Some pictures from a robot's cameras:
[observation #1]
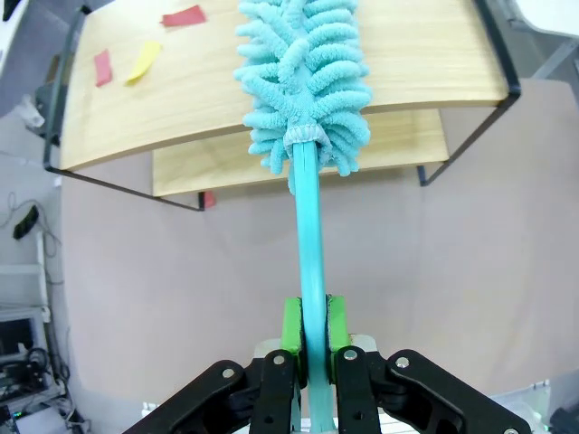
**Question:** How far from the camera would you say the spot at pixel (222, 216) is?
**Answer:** 58.5 centimetres.

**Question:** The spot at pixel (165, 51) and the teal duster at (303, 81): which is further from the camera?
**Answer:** The spot at pixel (165, 51).

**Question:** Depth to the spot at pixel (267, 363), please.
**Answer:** 10.1 centimetres.

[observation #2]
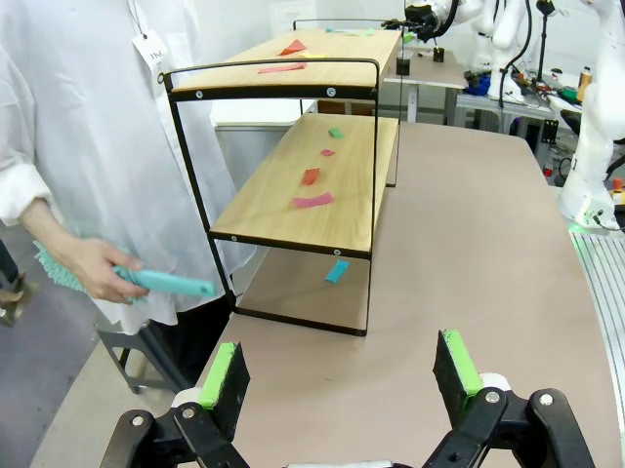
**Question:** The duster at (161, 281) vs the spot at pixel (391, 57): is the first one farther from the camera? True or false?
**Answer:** True.

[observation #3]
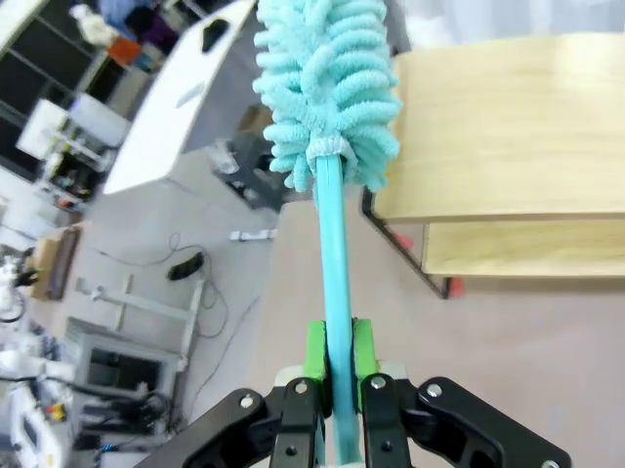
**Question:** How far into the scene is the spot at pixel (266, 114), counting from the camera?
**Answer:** 226.2 centimetres.

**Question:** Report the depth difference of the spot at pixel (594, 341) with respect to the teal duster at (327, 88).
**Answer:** 28.9 centimetres.

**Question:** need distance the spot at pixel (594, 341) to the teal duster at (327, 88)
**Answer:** 55.3 centimetres.

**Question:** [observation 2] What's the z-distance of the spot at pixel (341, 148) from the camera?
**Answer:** 57.3 centimetres.

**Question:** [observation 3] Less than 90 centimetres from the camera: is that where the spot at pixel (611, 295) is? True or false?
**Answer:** True.

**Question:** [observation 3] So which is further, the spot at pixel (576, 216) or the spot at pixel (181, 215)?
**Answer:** The spot at pixel (181, 215).

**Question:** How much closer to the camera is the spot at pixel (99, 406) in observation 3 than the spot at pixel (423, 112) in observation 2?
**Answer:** 181.4 centimetres.

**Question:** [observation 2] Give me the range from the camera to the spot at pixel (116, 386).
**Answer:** 129.0 centimetres.

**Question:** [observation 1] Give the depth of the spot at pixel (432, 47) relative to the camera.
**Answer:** 20.0 centimetres.

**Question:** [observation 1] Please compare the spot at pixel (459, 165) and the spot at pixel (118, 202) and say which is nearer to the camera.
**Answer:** The spot at pixel (459, 165).

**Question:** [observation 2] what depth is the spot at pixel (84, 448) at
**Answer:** 105.1 centimetres.

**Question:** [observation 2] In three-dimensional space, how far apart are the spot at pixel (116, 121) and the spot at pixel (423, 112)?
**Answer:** 345.7 centimetres.

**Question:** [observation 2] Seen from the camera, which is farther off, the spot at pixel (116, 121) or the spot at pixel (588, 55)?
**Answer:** The spot at pixel (588, 55).

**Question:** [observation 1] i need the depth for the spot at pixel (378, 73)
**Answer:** 20.7 centimetres.

